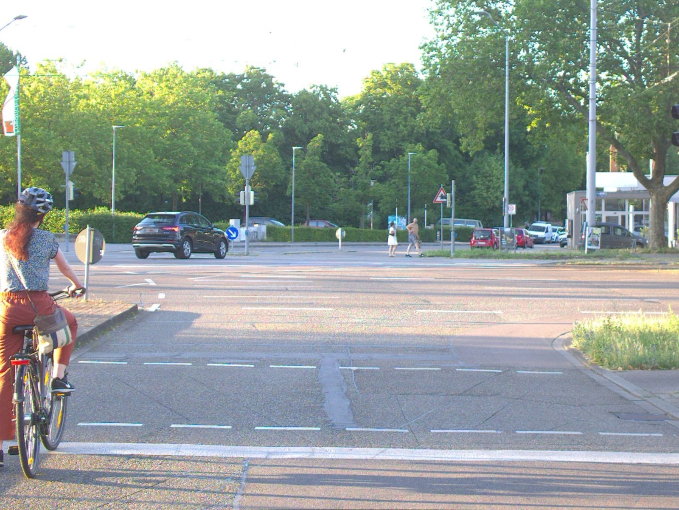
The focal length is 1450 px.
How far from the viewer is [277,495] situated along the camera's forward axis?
8.70 m

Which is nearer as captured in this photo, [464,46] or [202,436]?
[202,436]

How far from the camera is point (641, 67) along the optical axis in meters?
73.6

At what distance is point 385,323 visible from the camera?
23.1 metres

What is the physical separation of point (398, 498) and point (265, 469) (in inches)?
49.9

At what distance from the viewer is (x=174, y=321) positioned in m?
22.3

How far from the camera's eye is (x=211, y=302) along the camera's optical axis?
86.1 ft

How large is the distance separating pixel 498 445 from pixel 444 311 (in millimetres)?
14499

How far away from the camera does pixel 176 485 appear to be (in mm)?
8866

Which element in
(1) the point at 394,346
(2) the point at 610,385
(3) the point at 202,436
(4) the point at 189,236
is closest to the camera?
(3) the point at 202,436

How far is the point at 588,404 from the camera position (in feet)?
44.7

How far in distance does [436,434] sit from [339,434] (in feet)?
2.55

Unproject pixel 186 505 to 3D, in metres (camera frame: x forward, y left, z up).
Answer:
(8.26, 0.86, -1.41)

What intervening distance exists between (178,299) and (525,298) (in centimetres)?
679

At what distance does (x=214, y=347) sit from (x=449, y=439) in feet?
23.7

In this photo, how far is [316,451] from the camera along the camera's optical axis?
1032 cm

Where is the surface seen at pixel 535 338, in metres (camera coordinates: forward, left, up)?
(20.62, -2.78, -1.18)

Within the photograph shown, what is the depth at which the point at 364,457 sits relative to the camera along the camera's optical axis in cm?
1013

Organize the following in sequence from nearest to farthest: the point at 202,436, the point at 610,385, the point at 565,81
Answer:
the point at 202,436 < the point at 610,385 < the point at 565,81

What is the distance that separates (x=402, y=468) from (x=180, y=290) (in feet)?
66.5

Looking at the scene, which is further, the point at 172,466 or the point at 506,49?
the point at 506,49

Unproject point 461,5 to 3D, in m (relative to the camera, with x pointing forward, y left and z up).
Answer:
(69.81, -5.84, 11.89)

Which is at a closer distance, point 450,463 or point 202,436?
point 450,463
